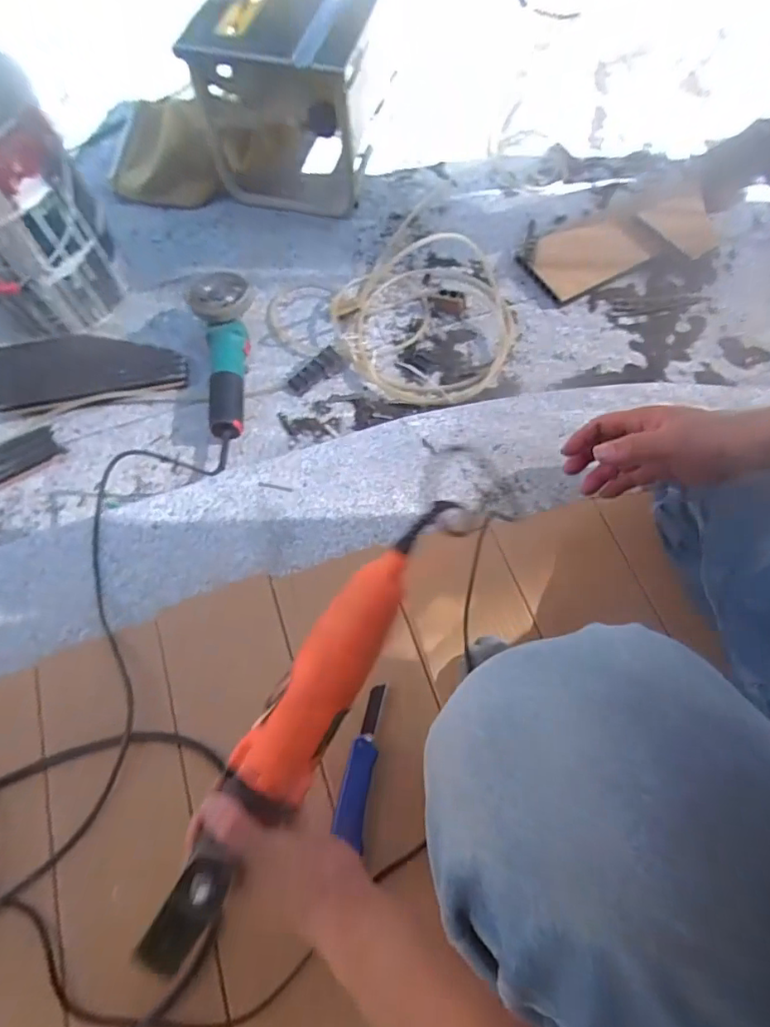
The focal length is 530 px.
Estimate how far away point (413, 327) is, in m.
0.956
